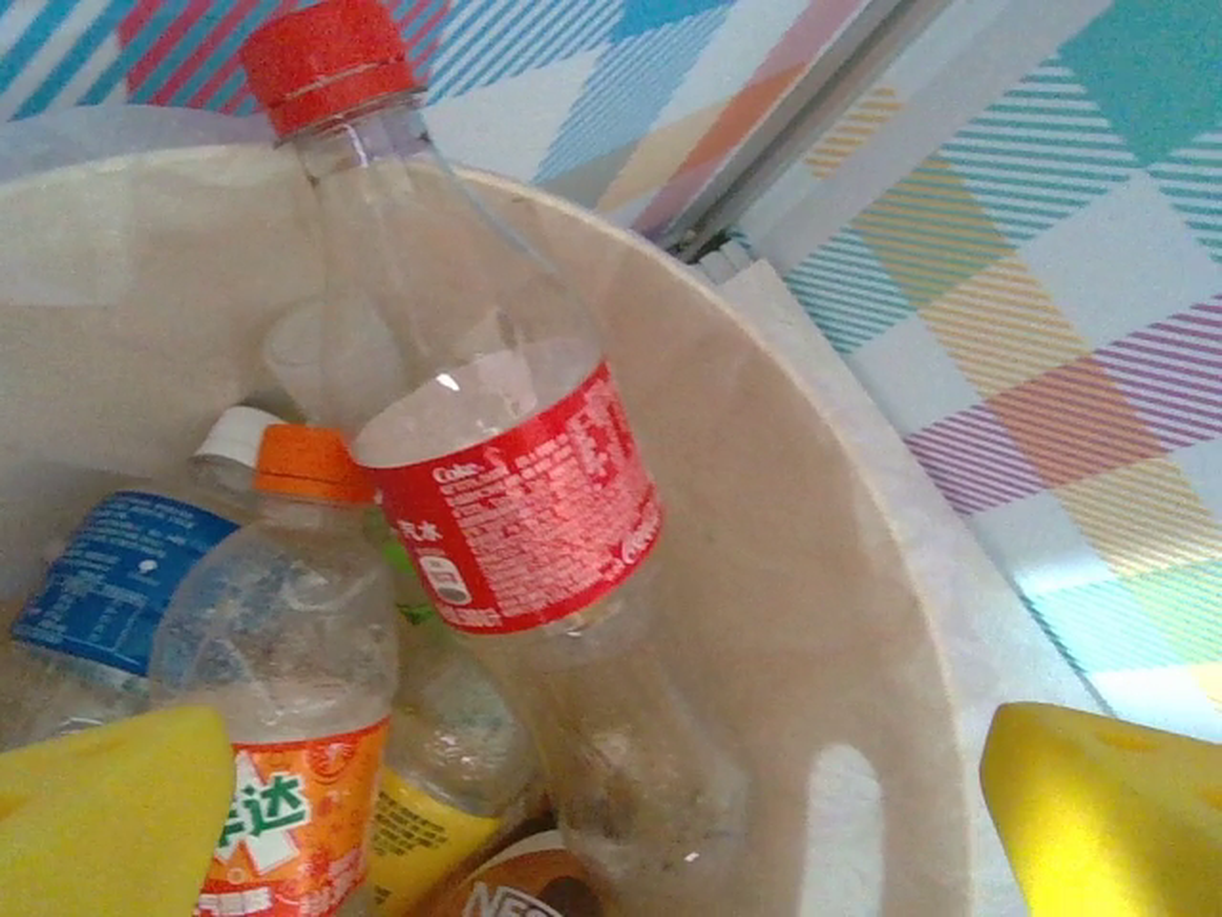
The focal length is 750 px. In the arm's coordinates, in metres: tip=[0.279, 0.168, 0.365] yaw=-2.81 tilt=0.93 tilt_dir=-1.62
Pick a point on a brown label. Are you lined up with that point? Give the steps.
Brown label: pixel (526, 885)
Where the gripper would land if lowered straight down: (382, 759)
Error right in the picture ≈ 0.046 m
Error up in the picture ≈ -0.035 m
Picture right, in the arm's axes = (cos(yaw), sin(yaw)) = (cos(-2.81), sin(-2.81)) = (-0.946, -0.326)
Picture up, in the arm's axes = (-sin(yaw), cos(yaw)) = (0.326, -0.946)
Move = error right * picture right + error up * picture up = 0.046 * (-0.946, -0.326) + (-0.035) * (0.326, -0.946) = (-0.055, 0.018) m
New position = tip + move = (0.279, 0.168) + (-0.055, 0.018) = (0.224, 0.186) m
Length of the move = sqrt((-0.055)^2 + 0.018^2) = 0.058 m
Lined up (within 0.02 m)? 0.058 >= 0.02, so no
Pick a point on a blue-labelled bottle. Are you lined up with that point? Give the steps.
Blue-labelled bottle: pixel (105, 572)
Where the gripper would land if lowered straight down: (382, 759)
Error right in the picture ≈ -0.077 m
Error up in the picture ≈ 0.047 m
Picture right, in the arm's axes = (cos(yaw), sin(yaw)) = (cos(-2.81), sin(-2.81)) = (-0.946, -0.326)
Picture up, in the arm's axes = (-sin(yaw), cos(yaw)) = (0.326, -0.946)
Move = error right * picture right + error up * picture up = -0.077 * (-0.946, -0.326) + 0.047 * (0.326, -0.946) = (0.088, -0.019) m
New position = tip + move = (0.279, 0.168) + (0.088, -0.019) = (0.367, 0.149) m
Length of the move = sqrt(0.088^2 + (-0.019)^2) = 0.090 m
Lined up (within 0.02 m)? 0.090 >= 0.02, so no
